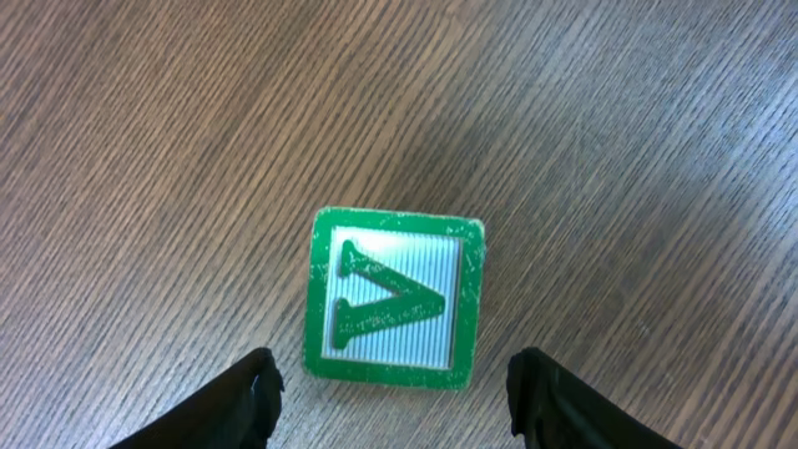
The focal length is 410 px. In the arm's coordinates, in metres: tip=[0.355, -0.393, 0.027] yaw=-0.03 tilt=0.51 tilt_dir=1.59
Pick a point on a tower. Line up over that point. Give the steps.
Tower: pixel (393, 299)
Where the gripper would land: (399, 337)
Offset right in the image ≈ 0.000 m
Offset up in the image ≈ 0.019 m
Image right, in the arm's axes = (cos(yaw), sin(yaw)) = (cos(-0.03), sin(-0.03)) = (1.000, -0.030)
Image up, in the arm's axes = (-sin(yaw), cos(yaw)) = (0.030, 1.000)
Move = offset right × image right + offset up × image up = 0.000 × (1.000, -0.030) + 0.019 × (0.030, 1.000) = (0.001, 0.019) m
Target = tip + move = (0.355, -0.393) + (0.001, 0.019) = (0.356, -0.374) m
Distance to move = √(0.001² + 0.019²) = 0.019 m
Lined up already (within 0.02 m)? 0.019 < 0.02, so yes
